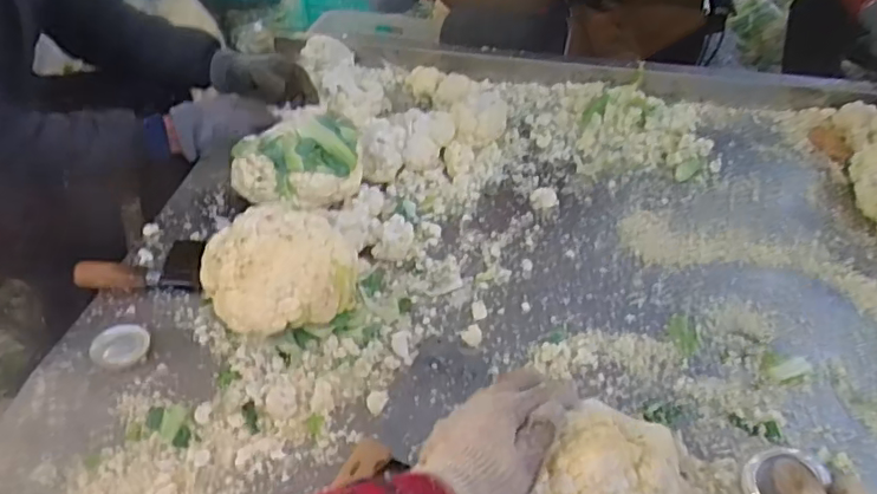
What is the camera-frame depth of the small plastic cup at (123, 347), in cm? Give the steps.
Edge pixels: (89, 347), (149, 347)
Actual span across the view ≈ 7.1 cm
Span in pixels = 149 − 89 = 60 px
Focal length ≈ 670 px
Distance = focal length × actual span / span in pixels = 670 × 7.1 / 60 = 79.3 cm
